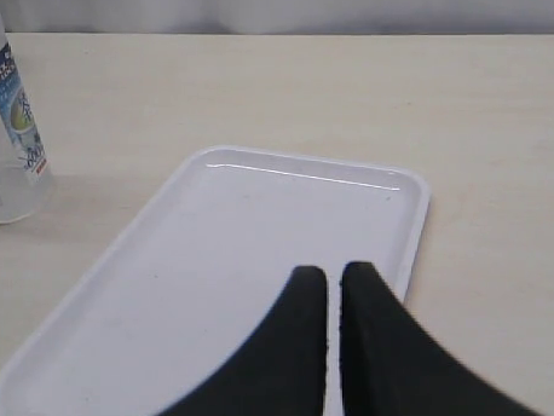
<question>In terms of depth, which comes first from the camera: pixel x=433, y=385 or pixel x=340, y=232?
[A] pixel x=433, y=385 [B] pixel x=340, y=232</question>
<answer>A</answer>
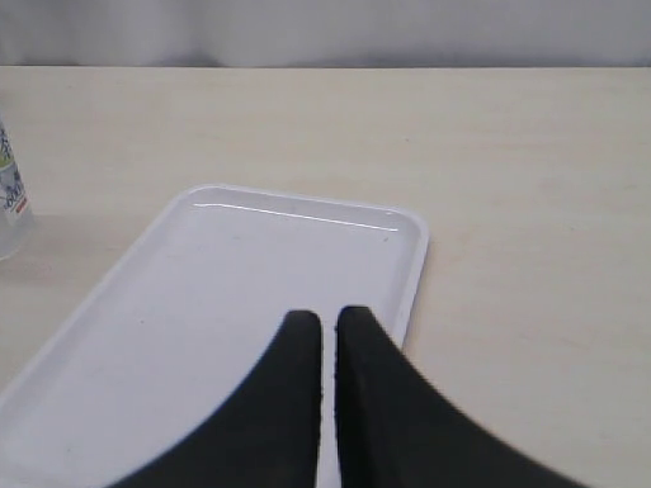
<question>In terms of depth, which comes first from the camera: pixel x=399, y=303 or pixel x=416, y=161?
[A] pixel x=399, y=303 [B] pixel x=416, y=161</question>
<answer>A</answer>
